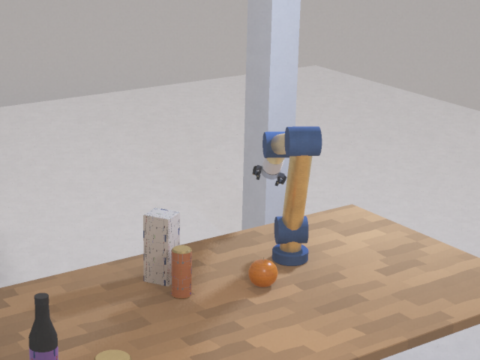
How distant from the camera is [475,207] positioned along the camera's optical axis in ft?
17.909

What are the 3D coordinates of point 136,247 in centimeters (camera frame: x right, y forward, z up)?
(-48.2, 481.1, -31.4)

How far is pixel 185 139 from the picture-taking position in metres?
6.578

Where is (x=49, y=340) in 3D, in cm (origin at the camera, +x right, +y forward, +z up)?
(-39.8, 215.2, -33.5)

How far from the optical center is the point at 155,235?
273.6cm

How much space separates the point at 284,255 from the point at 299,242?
57 mm

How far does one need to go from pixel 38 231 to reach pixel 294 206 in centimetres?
241.4

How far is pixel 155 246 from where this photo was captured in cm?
274.6

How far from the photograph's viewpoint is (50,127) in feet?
22.226

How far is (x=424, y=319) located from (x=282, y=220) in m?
0.517

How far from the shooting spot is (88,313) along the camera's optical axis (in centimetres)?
259.6

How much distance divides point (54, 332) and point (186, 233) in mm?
2831

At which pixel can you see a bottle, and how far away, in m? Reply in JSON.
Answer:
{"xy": [43, 331], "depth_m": 2.146}

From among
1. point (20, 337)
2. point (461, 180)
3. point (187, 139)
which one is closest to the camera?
point (20, 337)

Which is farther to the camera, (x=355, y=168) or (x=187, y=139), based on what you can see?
(x=187, y=139)

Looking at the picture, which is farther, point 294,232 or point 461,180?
point 461,180

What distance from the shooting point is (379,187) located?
5.732 metres

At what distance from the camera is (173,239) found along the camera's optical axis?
2.753 metres
